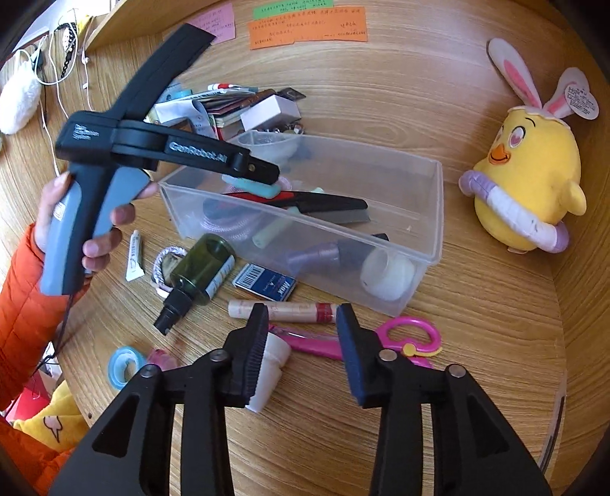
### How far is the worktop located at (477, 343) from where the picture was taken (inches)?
Around 5.6in.

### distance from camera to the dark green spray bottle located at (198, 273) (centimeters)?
About 17.0cm from the camera.

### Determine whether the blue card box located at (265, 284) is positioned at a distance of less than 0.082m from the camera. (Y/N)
N

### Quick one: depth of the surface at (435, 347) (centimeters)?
Roughly 14.1cm.

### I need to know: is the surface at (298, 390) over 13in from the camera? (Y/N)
N

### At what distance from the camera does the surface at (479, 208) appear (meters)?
0.212m from the camera.

